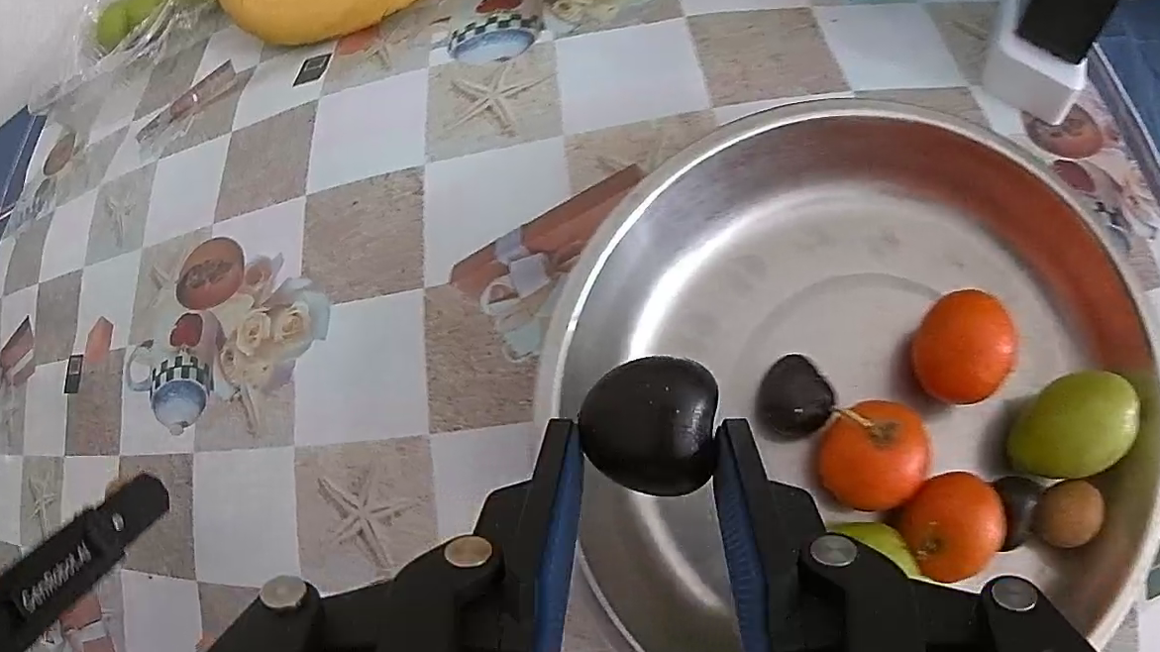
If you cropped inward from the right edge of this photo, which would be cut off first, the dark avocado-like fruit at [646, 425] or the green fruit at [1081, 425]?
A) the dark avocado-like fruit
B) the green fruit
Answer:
B) the green fruit
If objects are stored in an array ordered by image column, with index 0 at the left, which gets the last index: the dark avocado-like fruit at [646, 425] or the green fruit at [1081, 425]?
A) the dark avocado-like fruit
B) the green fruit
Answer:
B) the green fruit
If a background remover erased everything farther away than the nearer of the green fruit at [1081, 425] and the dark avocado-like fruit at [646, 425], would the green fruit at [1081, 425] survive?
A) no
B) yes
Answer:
A) no
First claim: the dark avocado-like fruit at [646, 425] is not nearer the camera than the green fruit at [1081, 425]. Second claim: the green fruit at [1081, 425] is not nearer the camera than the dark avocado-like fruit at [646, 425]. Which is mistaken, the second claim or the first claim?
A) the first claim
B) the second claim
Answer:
A) the first claim
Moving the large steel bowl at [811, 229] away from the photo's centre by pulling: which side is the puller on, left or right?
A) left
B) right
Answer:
B) right
